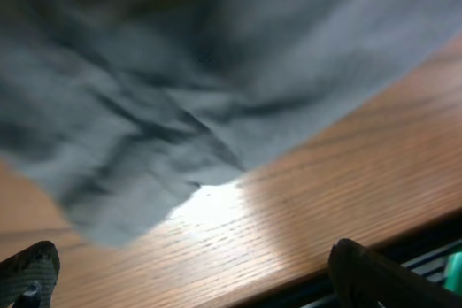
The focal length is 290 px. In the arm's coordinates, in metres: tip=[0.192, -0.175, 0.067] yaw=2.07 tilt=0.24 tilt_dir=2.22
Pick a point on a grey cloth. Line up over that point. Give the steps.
Grey cloth: pixel (134, 96)
Going straight down, the gripper lands at: (161, 155)
Offset right in the picture ≈ -0.013 m
Offset up in the picture ≈ 0.035 m
Picture right, in the arm's axes = (cos(yaw), sin(yaw)) = (cos(2.07), sin(2.07)) = (-0.479, 0.878)
Picture up, in the arm's axes = (-sin(yaw), cos(yaw)) = (-0.878, -0.479)
Move = offset right × picture right + offset up × picture up = -0.013 × (-0.479, 0.878) + 0.035 × (-0.878, -0.479) = (-0.025, -0.028) m
Goal = tip + move = (0.192, -0.175) + (-0.025, -0.028) = (0.167, -0.203) m
Length of the move = √((-0.025)² + (-0.028)²) = 0.038 m
Lined up to begin with (within 0.02 m)? 0.038 ≥ 0.02, so no
